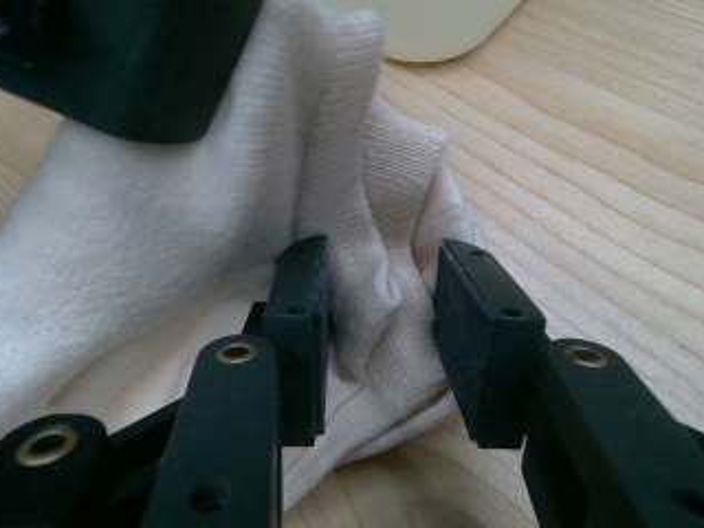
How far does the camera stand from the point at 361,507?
0.316ft

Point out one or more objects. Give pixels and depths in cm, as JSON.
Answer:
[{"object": "cream sock", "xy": [210, 221], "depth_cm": 7.1}]

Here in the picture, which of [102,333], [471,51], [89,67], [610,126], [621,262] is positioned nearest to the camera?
[89,67]

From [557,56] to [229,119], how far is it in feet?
0.441

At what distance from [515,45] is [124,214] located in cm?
14.5

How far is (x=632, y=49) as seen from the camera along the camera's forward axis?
156mm

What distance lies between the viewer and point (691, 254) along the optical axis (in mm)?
118

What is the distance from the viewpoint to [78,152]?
2.49 inches

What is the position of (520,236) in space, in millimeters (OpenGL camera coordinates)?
(44, 7, -124)

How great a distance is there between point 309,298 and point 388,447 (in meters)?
0.050

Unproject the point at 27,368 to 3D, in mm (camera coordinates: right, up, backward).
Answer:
(-49, -16, -71)

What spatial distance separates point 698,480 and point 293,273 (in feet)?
0.173

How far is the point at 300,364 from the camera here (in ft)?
0.206

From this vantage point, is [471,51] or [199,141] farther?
[471,51]

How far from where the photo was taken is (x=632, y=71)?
15.1cm

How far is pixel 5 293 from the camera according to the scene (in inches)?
2.69

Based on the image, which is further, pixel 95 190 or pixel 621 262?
pixel 621 262

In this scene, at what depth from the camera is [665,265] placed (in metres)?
0.117
